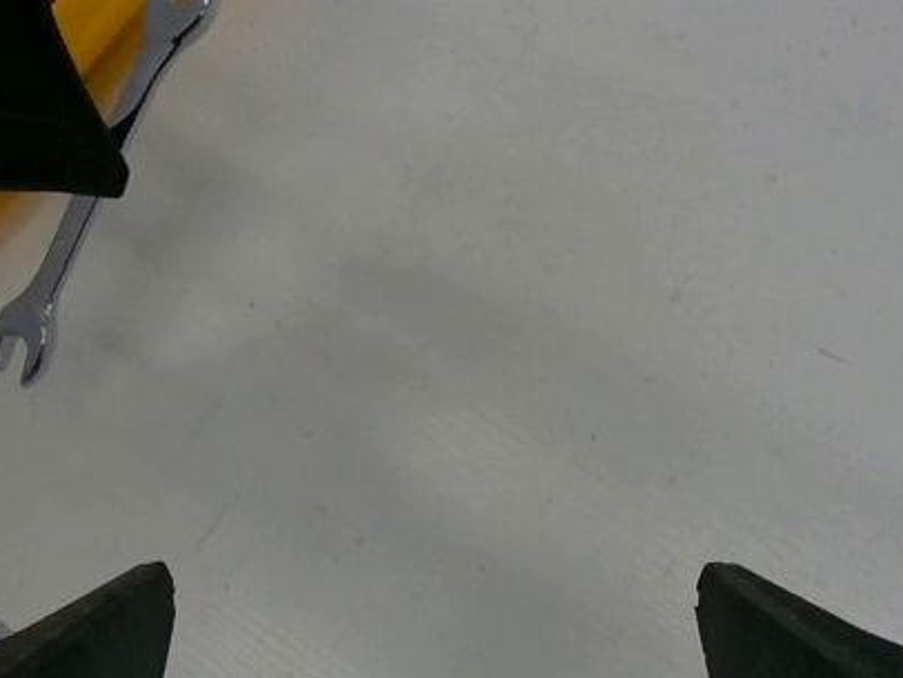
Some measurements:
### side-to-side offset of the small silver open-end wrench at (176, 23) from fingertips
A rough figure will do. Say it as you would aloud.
Left by eighty-four millimetres

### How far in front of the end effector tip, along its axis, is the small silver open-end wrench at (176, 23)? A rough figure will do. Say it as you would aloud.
Two hundred seventeen millimetres

